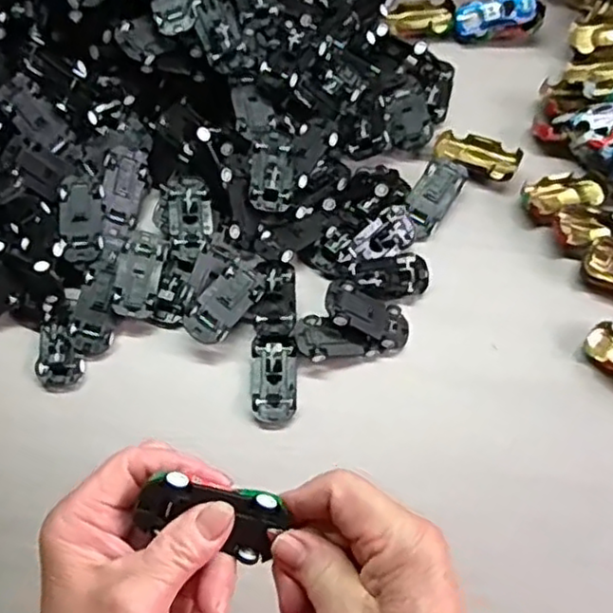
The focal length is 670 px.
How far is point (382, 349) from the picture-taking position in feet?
1.487

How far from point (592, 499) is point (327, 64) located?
0.363 metres

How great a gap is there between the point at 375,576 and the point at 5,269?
32.9 cm

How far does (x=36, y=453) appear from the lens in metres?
0.422

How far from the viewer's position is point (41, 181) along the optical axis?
1.574 feet

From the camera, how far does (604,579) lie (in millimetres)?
391

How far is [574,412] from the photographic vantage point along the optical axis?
17.32 inches

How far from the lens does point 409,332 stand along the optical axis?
1.523 ft

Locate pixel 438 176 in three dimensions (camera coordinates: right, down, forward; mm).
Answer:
(96, -93, 507)

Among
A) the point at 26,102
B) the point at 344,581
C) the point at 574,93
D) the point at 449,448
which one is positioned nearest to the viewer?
the point at 344,581

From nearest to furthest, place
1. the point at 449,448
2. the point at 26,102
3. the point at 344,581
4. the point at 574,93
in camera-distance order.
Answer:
the point at 344,581 → the point at 449,448 → the point at 26,102 → the point at 574,93

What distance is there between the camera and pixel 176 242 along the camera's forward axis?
47.7 centimetres

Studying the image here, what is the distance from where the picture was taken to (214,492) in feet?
0.893

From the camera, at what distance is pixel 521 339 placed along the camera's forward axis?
464mm

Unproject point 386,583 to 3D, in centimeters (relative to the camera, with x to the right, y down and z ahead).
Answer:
(3.1, 10.6, 24.6)

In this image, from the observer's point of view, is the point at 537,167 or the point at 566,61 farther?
the point at 566,61

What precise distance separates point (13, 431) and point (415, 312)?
283 millimetres

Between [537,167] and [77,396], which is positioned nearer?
[77,396]

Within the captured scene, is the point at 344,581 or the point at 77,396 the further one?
the point at 77,396

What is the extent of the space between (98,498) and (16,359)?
214 millimetres

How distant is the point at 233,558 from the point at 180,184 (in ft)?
0.966

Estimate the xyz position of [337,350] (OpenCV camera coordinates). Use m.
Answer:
(0.020, 0.031, 0.445)

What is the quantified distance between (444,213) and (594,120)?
0.423ft
